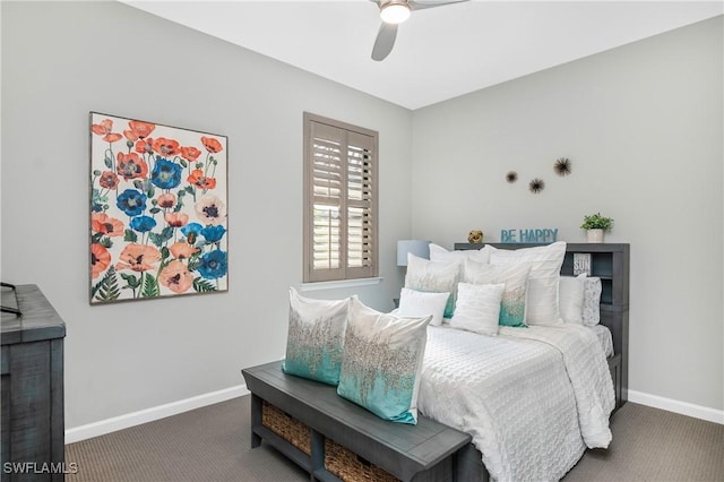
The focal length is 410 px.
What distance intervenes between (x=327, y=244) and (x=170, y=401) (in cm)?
186

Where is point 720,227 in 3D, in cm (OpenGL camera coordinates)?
(251, 9, -288)

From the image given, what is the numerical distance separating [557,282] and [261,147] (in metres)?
2.60

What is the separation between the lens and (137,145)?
9.23 feet

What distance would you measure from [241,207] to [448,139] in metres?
2.42

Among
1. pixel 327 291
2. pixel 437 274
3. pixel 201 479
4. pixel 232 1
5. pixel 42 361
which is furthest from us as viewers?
pixel 327 291

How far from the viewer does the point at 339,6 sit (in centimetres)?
273

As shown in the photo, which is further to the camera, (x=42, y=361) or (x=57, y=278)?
(x=57, y=278)

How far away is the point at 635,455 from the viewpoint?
2.43 m

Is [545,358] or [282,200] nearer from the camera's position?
[545,358]

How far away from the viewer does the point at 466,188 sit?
4.38m

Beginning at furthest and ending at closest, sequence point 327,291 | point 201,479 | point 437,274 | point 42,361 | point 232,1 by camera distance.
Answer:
point 327,291
point 437,274
point 232,1
point 201,479
point 42,361

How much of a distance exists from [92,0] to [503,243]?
362 cm

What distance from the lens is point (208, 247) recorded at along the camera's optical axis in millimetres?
3170

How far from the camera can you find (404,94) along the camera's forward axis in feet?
14.4

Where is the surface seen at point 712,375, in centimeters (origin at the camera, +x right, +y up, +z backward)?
(249, -95, -292)

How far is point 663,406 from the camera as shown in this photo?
10.2ft

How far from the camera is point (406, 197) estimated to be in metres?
4.87

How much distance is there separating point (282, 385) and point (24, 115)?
2189 mm

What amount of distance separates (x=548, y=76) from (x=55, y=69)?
380cm

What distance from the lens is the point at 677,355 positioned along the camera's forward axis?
3.07 m

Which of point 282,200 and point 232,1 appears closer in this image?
point 232,1

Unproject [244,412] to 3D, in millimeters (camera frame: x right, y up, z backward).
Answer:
(-877, -1283, -3072)
